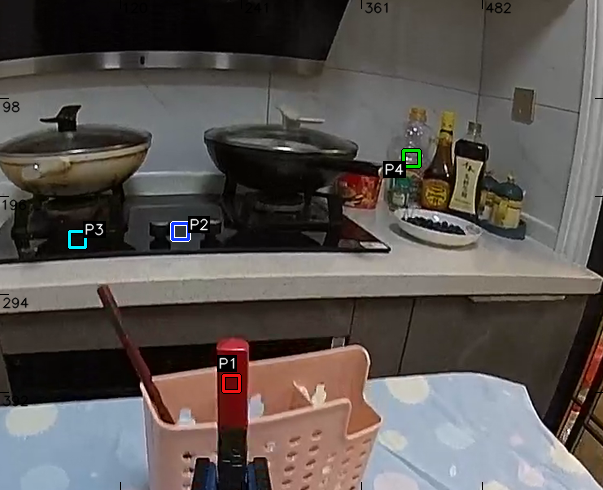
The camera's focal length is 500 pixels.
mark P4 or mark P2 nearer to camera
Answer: Mark P2
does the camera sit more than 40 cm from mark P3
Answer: Yes
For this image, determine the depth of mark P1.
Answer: Around 10.2 cm
